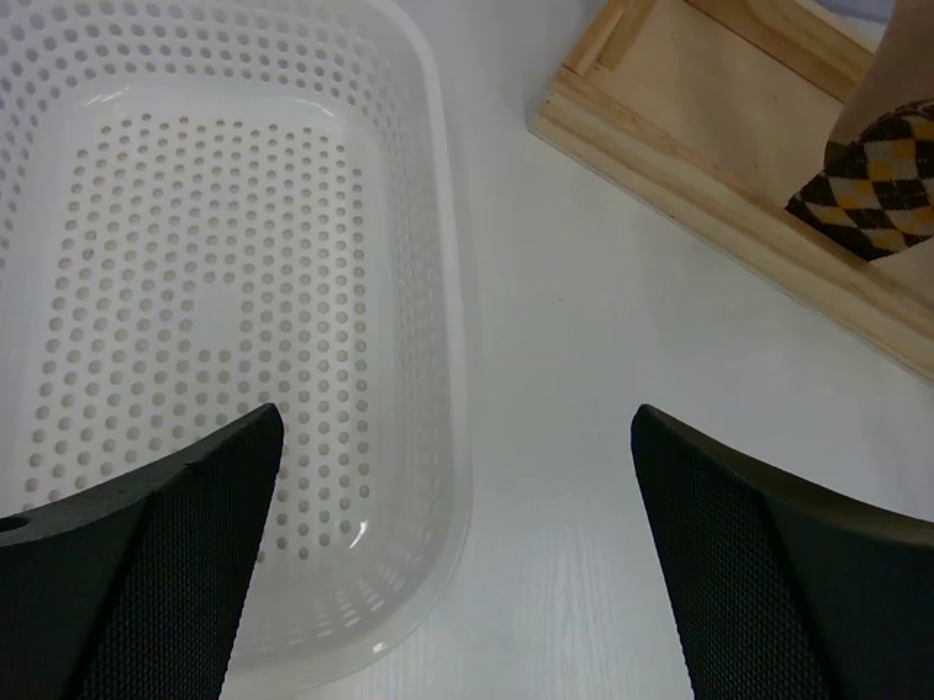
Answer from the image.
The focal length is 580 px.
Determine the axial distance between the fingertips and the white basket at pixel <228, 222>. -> I'd say 196 mm.
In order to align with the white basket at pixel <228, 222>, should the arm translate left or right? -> Left.
